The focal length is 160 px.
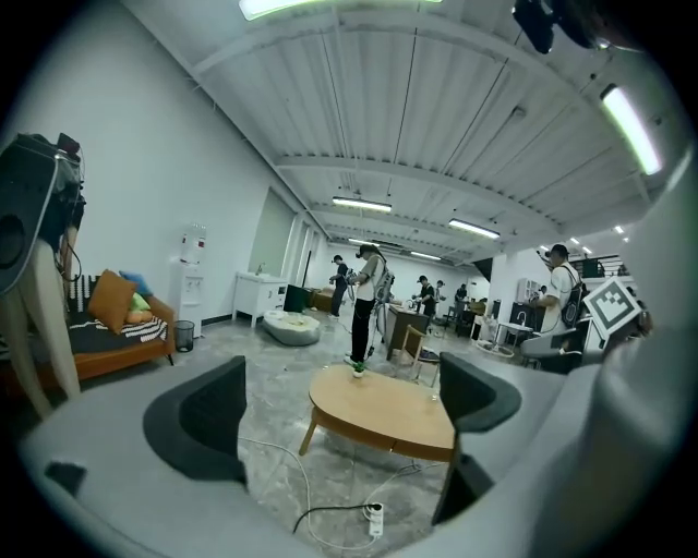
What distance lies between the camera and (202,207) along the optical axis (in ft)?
4.89

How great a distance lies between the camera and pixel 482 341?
6.953ft

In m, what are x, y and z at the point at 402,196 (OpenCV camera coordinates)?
(1.104, -1.638, 3.006)

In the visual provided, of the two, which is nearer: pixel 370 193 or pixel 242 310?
pixel 242 310

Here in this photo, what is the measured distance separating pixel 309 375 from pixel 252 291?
1563mm

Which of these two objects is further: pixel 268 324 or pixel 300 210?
pixel 300 210

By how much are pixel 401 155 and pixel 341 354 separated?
2923mm

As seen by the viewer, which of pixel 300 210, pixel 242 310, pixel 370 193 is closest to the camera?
pixel 242 310

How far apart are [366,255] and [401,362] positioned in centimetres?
166.4

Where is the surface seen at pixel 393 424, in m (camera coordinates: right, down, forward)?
(0.199, 0.648, 0.564)

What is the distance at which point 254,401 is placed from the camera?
94.7 cm

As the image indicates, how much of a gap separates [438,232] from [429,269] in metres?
1.40

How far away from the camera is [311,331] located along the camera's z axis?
2.25 m

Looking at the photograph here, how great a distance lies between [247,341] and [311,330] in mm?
875

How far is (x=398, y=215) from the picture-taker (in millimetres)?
3971

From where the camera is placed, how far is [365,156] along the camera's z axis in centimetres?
211.4

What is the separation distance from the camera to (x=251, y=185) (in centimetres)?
220.7

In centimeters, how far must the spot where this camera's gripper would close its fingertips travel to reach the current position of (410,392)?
102.0

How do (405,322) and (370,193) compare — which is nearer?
(405,322)

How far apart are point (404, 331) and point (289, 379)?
1.62 meters

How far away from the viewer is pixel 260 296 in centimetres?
234.7

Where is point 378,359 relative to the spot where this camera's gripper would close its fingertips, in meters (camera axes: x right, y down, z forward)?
(0.445, 1.140, 2.123)

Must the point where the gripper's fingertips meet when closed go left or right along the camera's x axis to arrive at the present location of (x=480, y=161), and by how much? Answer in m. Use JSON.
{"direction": "right", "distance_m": 1.734}

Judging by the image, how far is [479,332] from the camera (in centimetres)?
348.5

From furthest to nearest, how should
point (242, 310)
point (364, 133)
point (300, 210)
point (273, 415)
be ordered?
point (300, 210) → point (242, 310) → point (364, 133) → point (273, 415)

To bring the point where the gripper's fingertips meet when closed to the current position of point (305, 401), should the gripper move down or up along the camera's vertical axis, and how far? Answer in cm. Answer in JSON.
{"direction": "down", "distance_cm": 95.0}

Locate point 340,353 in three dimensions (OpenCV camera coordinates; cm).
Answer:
(-10.2, 107.1, 218.5)
